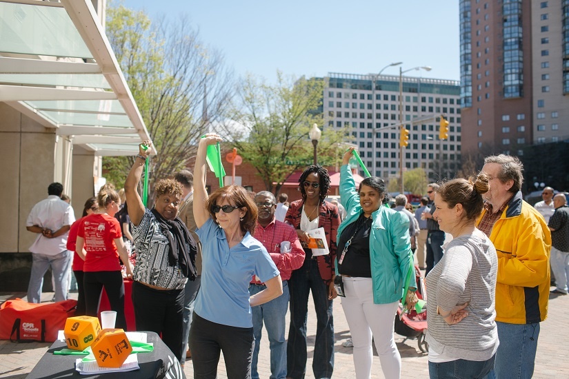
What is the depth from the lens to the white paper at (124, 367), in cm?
303.7
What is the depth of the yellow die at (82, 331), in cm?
329.7
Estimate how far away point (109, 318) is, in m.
3.53
